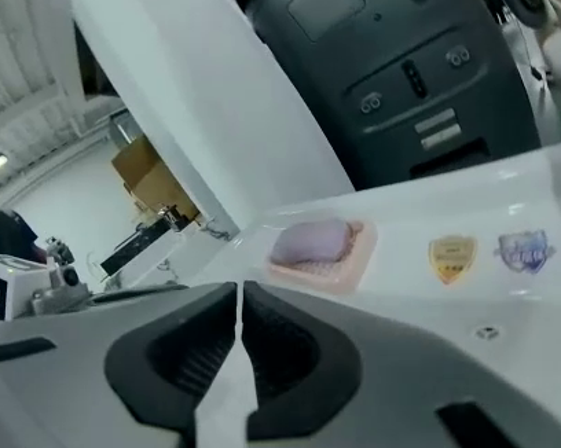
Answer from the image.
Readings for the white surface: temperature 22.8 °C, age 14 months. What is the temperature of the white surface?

22.8 °C

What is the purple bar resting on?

The purple bar is resting on a pink soap dish.

i need the depth for the spot at pixel (413,175)

50.6 cm

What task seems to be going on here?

A gripper seems to be placing a bar of soap on a soap dish or picking it up from there.

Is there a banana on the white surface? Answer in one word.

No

